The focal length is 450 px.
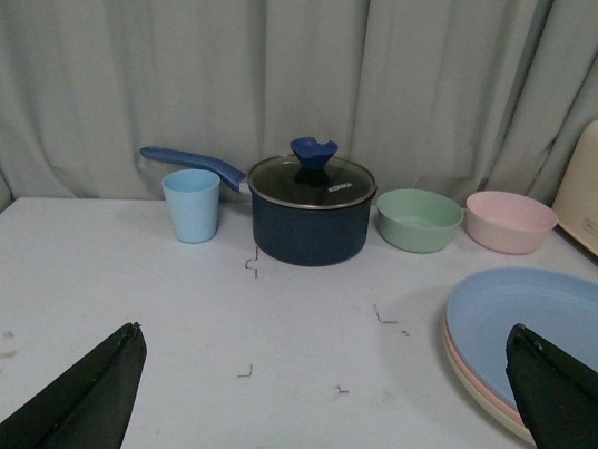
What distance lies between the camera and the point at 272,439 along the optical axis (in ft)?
1.172

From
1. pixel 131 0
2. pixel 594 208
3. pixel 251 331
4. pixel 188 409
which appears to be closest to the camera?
pixel 188 409

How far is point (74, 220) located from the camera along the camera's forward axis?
25.82 inches

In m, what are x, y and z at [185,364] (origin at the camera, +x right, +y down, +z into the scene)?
(-0.110, 0.136, 0.423)

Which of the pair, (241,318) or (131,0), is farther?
(131,0)

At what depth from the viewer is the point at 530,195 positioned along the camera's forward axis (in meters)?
0.719

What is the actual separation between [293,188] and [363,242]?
0.429 feet

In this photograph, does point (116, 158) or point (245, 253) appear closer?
point (245, 253)

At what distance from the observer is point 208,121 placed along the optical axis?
0.621 meters

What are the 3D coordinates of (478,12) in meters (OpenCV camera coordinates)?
(0.224, -0.265, 0.570)

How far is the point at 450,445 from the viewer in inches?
14.18

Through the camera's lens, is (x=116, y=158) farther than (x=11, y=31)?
Yes

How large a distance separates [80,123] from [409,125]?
1.512ft

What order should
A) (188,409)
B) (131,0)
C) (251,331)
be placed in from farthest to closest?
1. (131,0)
2. (251,331)
3. (188,409)

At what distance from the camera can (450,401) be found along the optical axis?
1.302 ft

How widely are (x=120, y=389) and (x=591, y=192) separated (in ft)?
2.270

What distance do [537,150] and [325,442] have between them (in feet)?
1.759

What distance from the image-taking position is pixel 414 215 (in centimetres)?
68.4

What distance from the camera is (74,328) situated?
1.514 feet

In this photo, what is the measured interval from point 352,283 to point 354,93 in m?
0.257

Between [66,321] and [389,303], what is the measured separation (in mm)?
362

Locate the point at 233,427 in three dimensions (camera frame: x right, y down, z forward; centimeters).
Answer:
(-5.5, 17.0, 36.6)

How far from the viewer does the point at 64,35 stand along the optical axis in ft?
1.776
